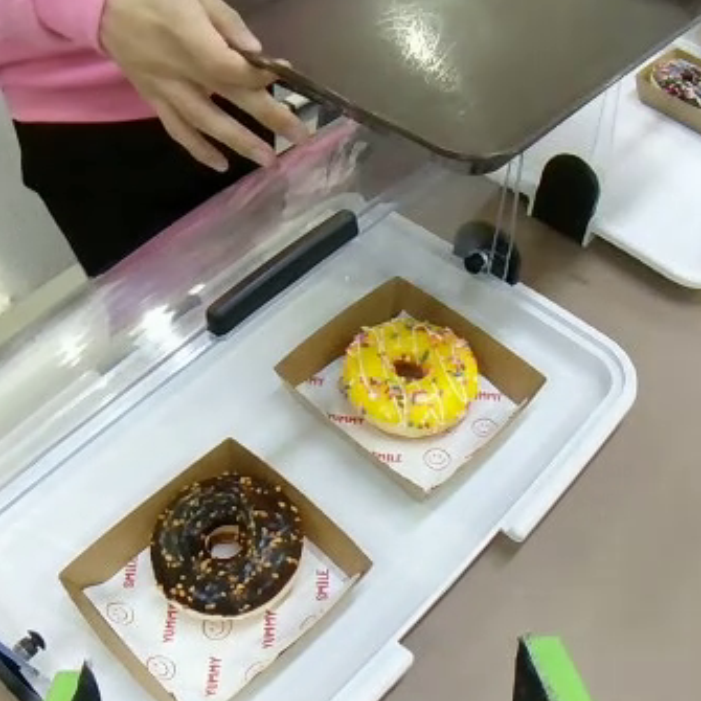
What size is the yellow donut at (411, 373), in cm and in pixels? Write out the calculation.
Actual size ≈ 9.2 cm
Edge pixels: (346, 359), (474, 397)
Size in the image = √((474 − 346)² + (397 − 359)²) = 134 px
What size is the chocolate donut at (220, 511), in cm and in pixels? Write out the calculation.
Actual size ≈ 9.2 cm
Edge pixels: (151, 545), (302, 545)
Size in the image = 302 − 151 = 151 px
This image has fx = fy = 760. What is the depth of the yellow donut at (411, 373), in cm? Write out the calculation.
Depth = focal length × actual size ÷ size in the image = 760 × 9.2 ÷ 134 = 52.2 cm
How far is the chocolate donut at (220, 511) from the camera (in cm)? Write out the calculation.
Depth = focal length × actual size ÷ size in the image = 760 × 9.2 ÷ 151 = 46.3 cm
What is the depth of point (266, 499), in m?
0.47
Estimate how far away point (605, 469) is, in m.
0.50
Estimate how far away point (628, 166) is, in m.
0.67
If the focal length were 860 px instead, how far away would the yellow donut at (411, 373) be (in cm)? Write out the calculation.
Depth = focal length × actual size ÷ size in the image = 860 × 9.2 ÷ 134 = 59.0 cm
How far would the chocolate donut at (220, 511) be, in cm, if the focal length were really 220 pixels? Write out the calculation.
Depth = focal length × actual size ÷ size in the image = 220 × 9.2 ÷ 151 = 13.4 cm
